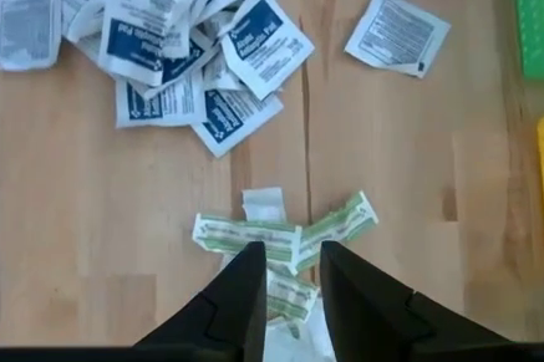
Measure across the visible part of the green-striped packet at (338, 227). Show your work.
True size ≈ 5.0 cm
Edge pixels: (298, 254), (371, 206)
Size in the image = √((371 - 298)² + (254 - 206)²) = 87 px
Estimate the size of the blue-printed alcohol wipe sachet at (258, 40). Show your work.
True size ≈ 4.4 cm
Edge pixels: (235, 16), (289, 73)
Size in the image = √((289 - 235)² + (73 - 16)²) = 79 px
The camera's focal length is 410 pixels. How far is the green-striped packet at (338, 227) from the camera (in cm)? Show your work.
Distance from the camera = focal length × true size / size in the image = 410 × 5.0 / 87 = 23.6 cm
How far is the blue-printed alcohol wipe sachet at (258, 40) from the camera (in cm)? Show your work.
Distance from the camera = focal length × true size / size in the image = 410 × 4.4 / 79 = 22.8 cm
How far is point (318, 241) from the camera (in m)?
0.228
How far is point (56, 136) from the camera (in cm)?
23.3
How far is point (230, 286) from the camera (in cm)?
8.0
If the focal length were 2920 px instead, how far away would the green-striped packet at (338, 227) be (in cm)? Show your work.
Distance from the camera = focal length × true size / size in the image = 2920 × 5.0 / 87 = 167.8 cm
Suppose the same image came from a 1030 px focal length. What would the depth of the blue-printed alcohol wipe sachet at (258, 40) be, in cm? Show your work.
Distance from the camera = focal length × true size / size in the image = 1030 × 4.4 / 79 = 57.4 cm
